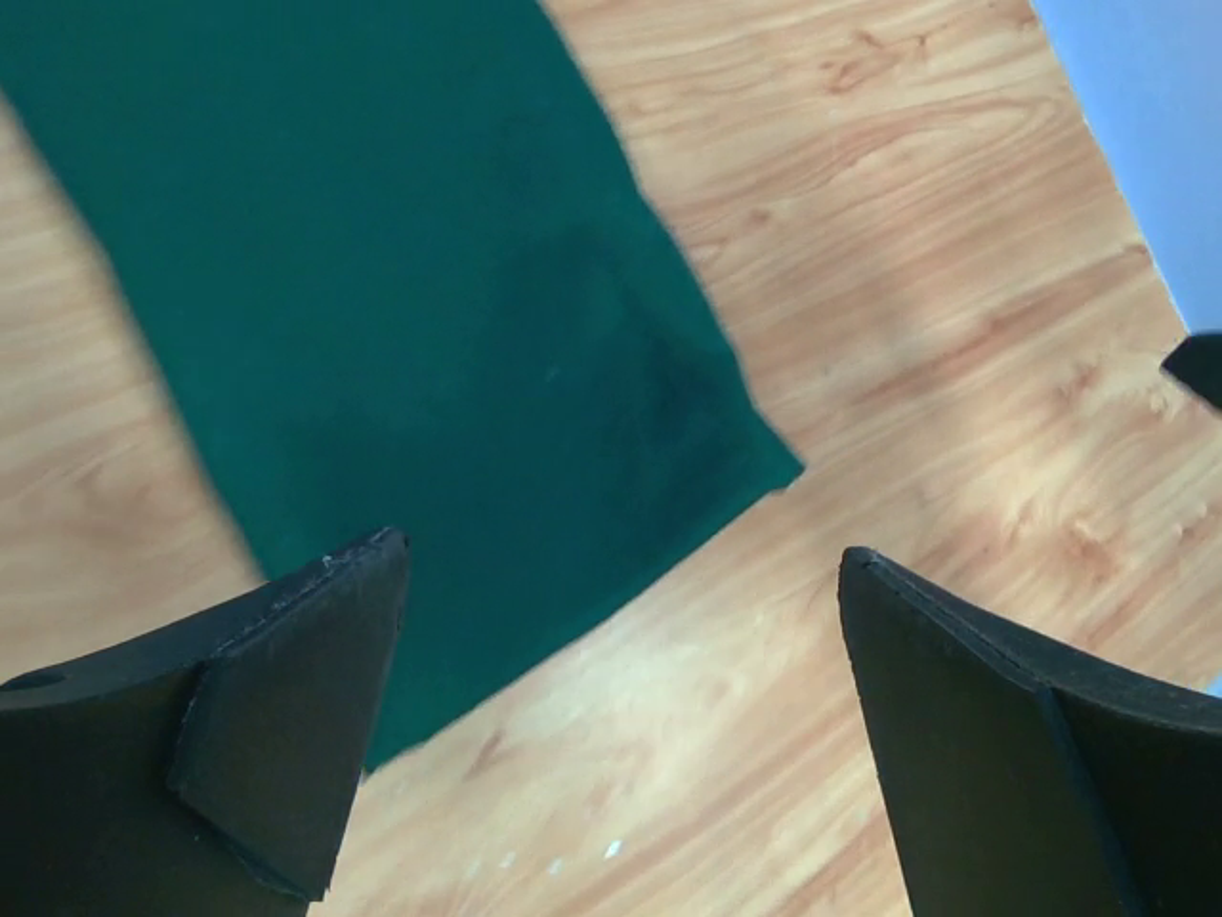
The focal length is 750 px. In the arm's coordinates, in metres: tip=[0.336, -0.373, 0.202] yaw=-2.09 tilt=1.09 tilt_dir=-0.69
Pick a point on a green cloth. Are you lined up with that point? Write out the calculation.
Green cloth: pixel (417, 306)
Going straight down, the gripper lands at: (518, 578)
Error right in the picture ≈ -0.041 m
Error up in the picture ≈ 0.096 m
Picture right, in the arm's axes = (cos(yaw), sin(yaw)) = (cos(-2.09), sin(-2.09)) = (-0.496, -0.868)
Picture up, in the arm's axes = (-sin(yaw), cos(yaw)) = (0.868, -0.496)
Move = error right × picture right + error up × picture up = -0.041 × (-0.496, -0.868) + 0.096 × (0.868, -0.496) = (0.104, -0.012) m
Goal = tip + move = (0.336, -0.373) + (0.104, -0.012) = (0.440, -0.385) m
Distance to move = √(0.104² + (-0.012)²) = 0.105 m
Lined up (within 0.02 m)? 0.105 ≥ 0.02, so no
